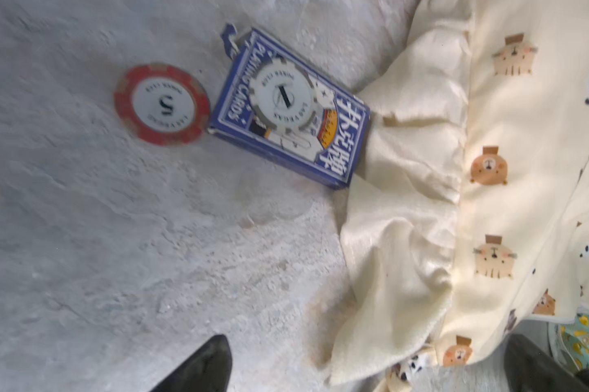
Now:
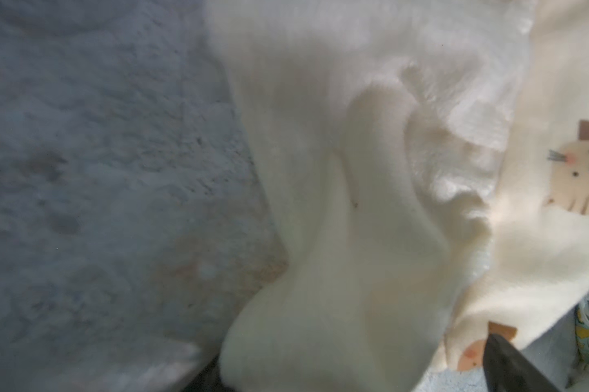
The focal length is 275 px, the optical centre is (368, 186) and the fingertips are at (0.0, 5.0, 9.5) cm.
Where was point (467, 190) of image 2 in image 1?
[439, 267]
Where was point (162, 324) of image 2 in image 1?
[308, 332]
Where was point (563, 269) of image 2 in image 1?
[488, 305]
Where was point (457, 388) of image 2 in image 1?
out of view
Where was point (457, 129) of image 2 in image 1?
[432, 240]
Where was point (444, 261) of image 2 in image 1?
[430, 302]
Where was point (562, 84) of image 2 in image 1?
[475, 219]
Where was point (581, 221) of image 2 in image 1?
[491, 281]
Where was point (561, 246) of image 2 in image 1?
[485, 293]
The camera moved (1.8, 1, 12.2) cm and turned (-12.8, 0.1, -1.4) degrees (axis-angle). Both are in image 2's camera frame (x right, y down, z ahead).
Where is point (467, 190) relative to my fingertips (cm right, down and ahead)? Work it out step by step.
In image 1: (439, 267)
Lens distortion: small
Corrected for the turn = (439, 267) rotated by (12.8, -0.1, 1.4) degrees = (435, 205)
Parallax in x = 435 - 467 = -32 px
Pixels from centre = 435 - 368 = 67 px
Depth = (focal length × move right - pixels from centre × move ahead) / parallax = (275 × 1.8 - 67 × 12.2) / (-32) = (495 - 817.4) / (-32) = -322.4 / (-32) = 10.1 cm
Right of the camera = (x - centre x) × depth / focal length = (467 - 368) × 10.1 / 275 = 3.6 cm
Down from the camera = (y - centre y) × depth / focal length = (190 - 186) × 10.1 / 275 = 0.1 cm
From the fingertips = (right, down, depth) - fingertips = (3.6, 0.1, 10.1) - (0.0, 5.0, 9.5) = (3.6, -4.9, 0.6) cm
Between the fingers? no
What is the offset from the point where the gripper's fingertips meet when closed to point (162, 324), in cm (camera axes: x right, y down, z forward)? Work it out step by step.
In image 1: (308, 332)
Lens distortion: small
Corrected for the turn = (308, 332) rotated by (12.8, -0.1, 1.4) degrees = (310, 259)
Parallax in x = 310 - 162 = 148 px
Pixels from centre = 310 - 368 = -58 px
Depth = (focal length × move right - pixels from centre × move ahead) / parallax = (275 × 1.8 - (-58) × 12.2) / 148 = (495 - (-707.6)) / 148 = 1202.6 / 148 = 8.1 cm
Right of the camera ≈ -6.1 cm
Down from the camera ≈ 3.8 cm
From the fingertips = (right, down, depth) - fingertips = (-6.1, 3.8, 8.1) - (0.0, 5.0, 9.5) = (-6.1, -1.2, -1.4) cm
Between the fingers? no
